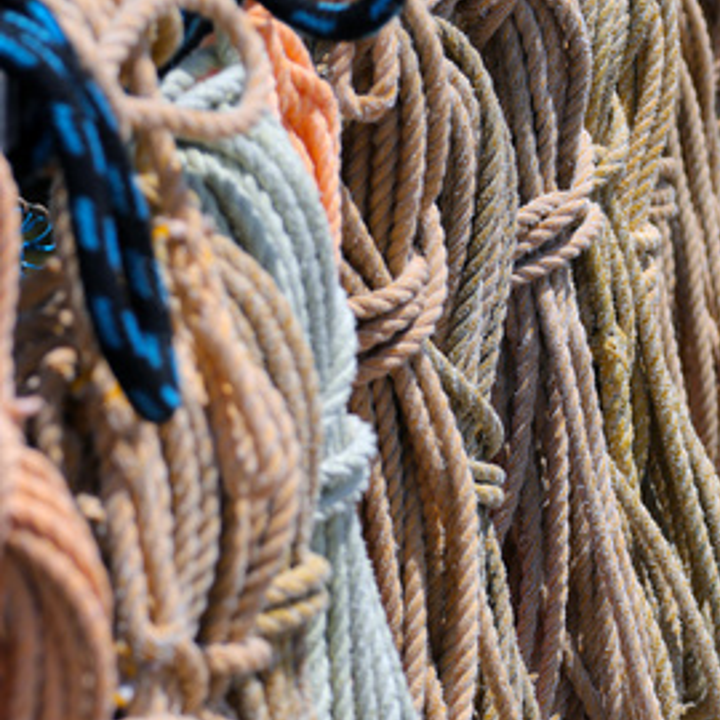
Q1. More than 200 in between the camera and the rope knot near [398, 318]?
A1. no

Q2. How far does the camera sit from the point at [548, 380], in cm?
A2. 272 cm

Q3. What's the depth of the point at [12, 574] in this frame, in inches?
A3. 84 in

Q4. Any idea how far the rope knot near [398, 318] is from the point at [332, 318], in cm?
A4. 16 cm

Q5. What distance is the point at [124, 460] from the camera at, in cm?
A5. 218 cm

